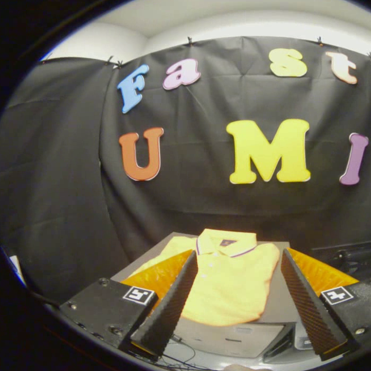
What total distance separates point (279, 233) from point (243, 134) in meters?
0.559

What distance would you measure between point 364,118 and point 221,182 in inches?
32.31

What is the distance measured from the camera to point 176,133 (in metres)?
0.791

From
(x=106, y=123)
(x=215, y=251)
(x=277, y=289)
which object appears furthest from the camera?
(x=106, y=123)

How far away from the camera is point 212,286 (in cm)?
25.4

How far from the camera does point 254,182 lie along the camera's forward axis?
2.256 ft

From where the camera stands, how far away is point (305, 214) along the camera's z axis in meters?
0.626

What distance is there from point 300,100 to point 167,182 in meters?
0.771

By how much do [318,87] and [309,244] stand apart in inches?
35.90

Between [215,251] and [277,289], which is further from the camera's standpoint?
[215,251]

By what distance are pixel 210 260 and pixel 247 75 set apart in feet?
2.771

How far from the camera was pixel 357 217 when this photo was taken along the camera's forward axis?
506 millimetres

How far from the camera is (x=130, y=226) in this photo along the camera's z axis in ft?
3.338

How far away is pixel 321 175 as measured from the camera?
0.565 m

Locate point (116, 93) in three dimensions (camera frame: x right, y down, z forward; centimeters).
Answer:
(-52.7, -66.0, 89.0)

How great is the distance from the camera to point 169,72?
2.428ft

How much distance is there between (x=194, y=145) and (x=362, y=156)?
82.2 centimetres

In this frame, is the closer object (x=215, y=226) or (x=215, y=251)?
(x=215, y=251)

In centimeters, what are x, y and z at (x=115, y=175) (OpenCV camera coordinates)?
(-42.6, -6.5, 95.4)

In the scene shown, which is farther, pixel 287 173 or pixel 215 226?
pixel 215 226

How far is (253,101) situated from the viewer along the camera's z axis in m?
0.613

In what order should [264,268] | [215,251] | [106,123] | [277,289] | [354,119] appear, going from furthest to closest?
[106,123] > [354,119] > [215,251] > [264,268] > [277,289]

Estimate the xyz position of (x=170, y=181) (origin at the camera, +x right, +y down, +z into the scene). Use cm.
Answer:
(-7.2, -2.3, 84.5)
